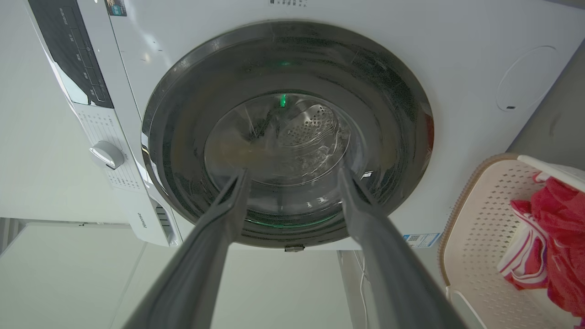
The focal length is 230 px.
[request] distance from camera to the surface at [101, 81]? In metres, please.
[reply] 0.336 m
[request] Find the distance between the surface at [488, 159] and the camera. In metres, please.
[reply] 0.382 m
[request] Measure how far the surface at [331, 240] and the surface at [158, 59] are from each other. In metres, please.
[reply] 0.488 m
[request] Guess how far the surface at [179, 149] is from the lens. In metres, please.
[reply] 0.367 m
[request] the depth at the surface at [76, 34]? In metres, please.
[reply] 0.300 m
[request] For this image, determine the depth of the surface at [158, 59]. In metres, please.
[reply] 0.314 m
[request] If I'm looking through this camera, how far away is the surface at [331, 240]? In metres, please.
[reply] 0.535 m
[request] what is distance of the surface at [299, 228] to the camera
In metres, please.
[reply] 0.531 m
